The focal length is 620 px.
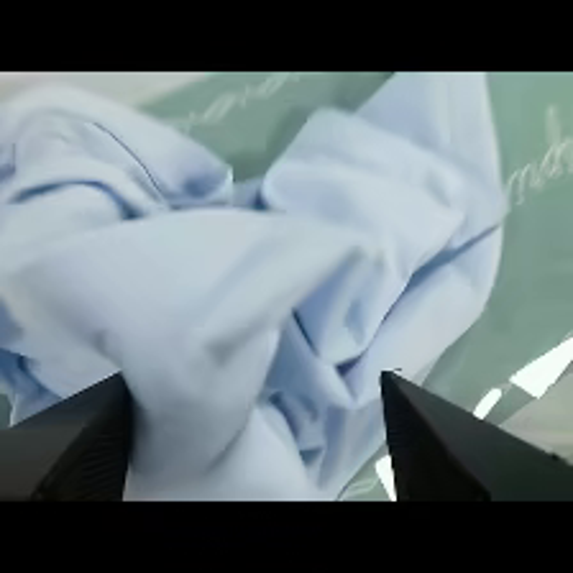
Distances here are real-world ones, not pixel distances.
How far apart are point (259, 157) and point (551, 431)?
24.9cm

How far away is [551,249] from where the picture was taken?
391 mm

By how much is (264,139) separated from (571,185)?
20.8 centimetres

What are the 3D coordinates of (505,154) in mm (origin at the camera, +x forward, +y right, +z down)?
(382, 148, -88)

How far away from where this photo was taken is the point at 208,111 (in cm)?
32.5

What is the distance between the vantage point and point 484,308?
1.215 ft

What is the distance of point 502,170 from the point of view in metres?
0.382

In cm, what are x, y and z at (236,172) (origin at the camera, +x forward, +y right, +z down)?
(32.9, -1.6, -6.6)

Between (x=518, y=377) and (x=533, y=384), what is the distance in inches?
0.49

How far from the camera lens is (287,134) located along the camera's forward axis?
339 millimetres

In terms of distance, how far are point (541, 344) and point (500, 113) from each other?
0.146 metres

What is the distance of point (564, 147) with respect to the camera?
39.6cm

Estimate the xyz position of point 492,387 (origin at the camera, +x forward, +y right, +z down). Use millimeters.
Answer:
(375, 138, 56)

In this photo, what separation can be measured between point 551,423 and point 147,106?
0.307m

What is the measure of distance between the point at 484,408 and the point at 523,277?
8.5 cm

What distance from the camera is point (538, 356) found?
0.385 metres

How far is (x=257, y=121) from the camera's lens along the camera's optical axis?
1.094 feet

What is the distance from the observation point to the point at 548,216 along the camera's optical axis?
391 millimetres
